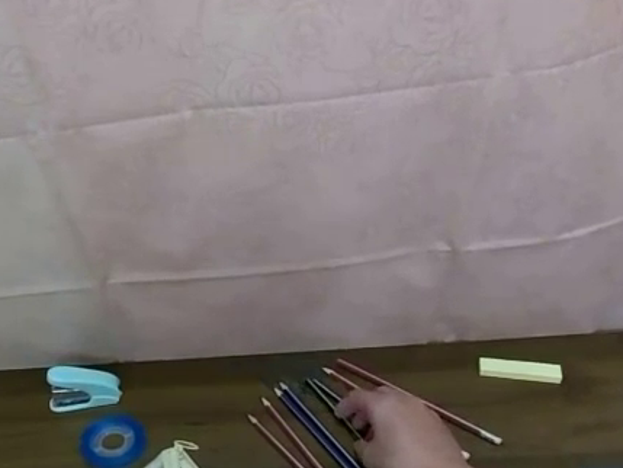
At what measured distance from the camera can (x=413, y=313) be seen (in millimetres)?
765

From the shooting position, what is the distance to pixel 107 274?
25.64 inches

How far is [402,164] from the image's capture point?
608mm

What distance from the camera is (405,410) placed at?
0.607 meters

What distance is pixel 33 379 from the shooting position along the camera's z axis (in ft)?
2.464

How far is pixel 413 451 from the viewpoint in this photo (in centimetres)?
57.3

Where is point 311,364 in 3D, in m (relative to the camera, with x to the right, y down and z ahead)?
(0.000, 0.164, 0.781)

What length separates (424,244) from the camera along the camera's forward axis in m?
0.688

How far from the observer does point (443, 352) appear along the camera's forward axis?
795 mm

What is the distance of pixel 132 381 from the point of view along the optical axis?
0.744 meters
